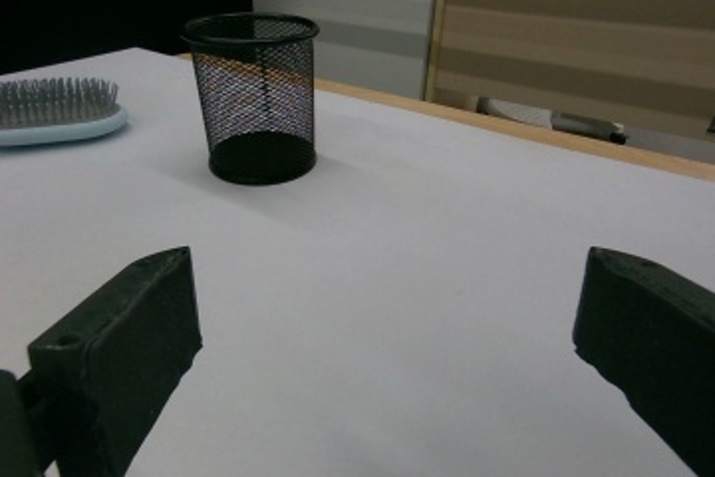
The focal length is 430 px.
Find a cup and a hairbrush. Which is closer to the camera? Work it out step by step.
Cup: pixel (251, 94), depth: about 27.0 cm
Hairbrush: pixel (40, 110), depth: about 37.7 cm
Comparison: 27.0 < 37.7
Closer: cup
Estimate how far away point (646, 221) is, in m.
0.28
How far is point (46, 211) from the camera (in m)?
0.28
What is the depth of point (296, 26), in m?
0.30
